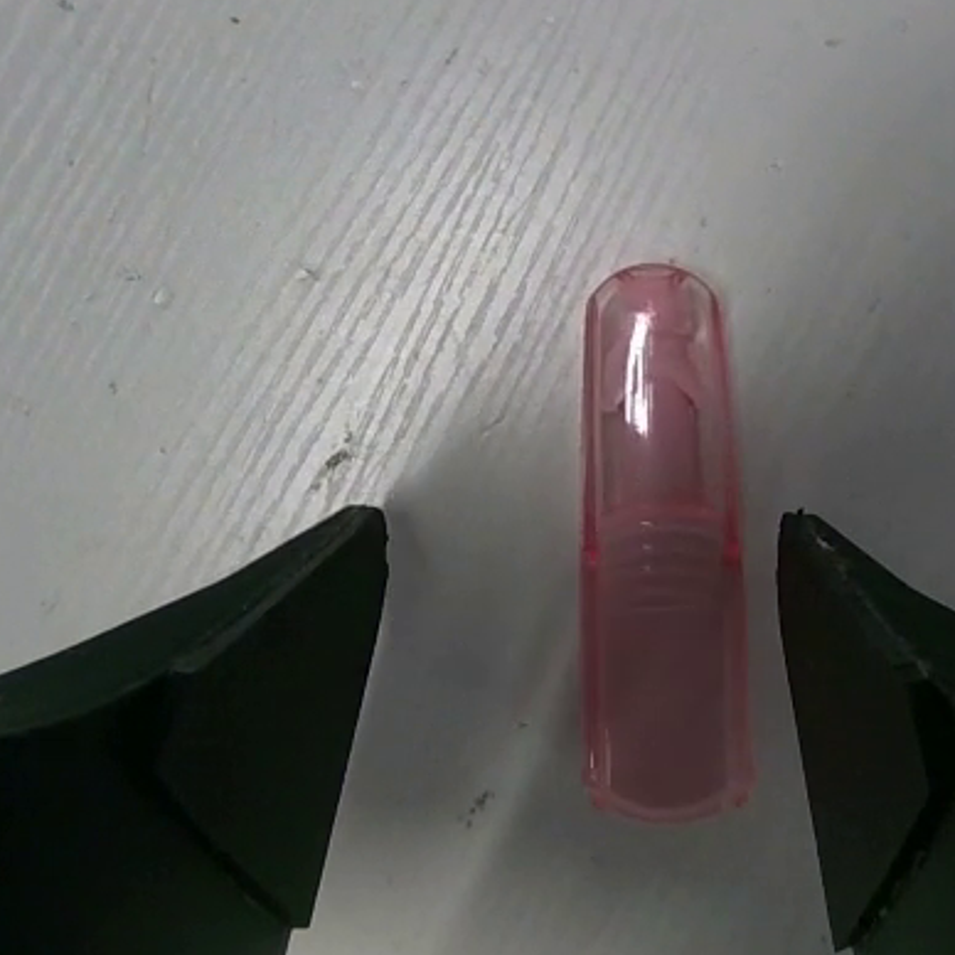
What distance is the pink highlighter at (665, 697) from the robot's fingertips? A rough figure will do. Say it as you would aloud.
thirty millimetres
